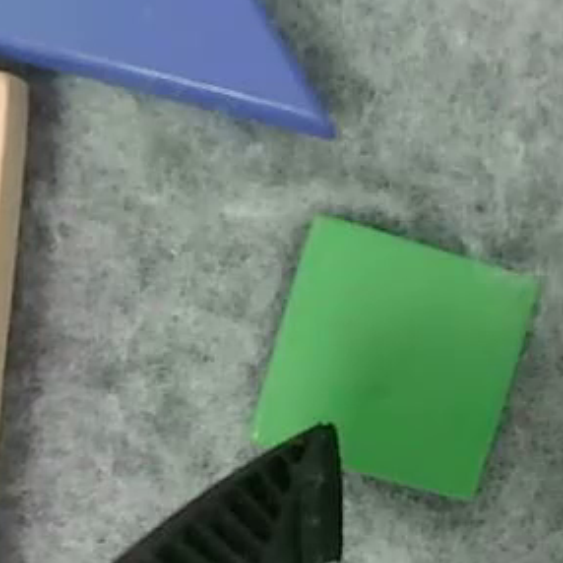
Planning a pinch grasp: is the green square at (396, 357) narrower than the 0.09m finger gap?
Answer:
yes
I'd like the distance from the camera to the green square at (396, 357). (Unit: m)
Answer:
0.139m
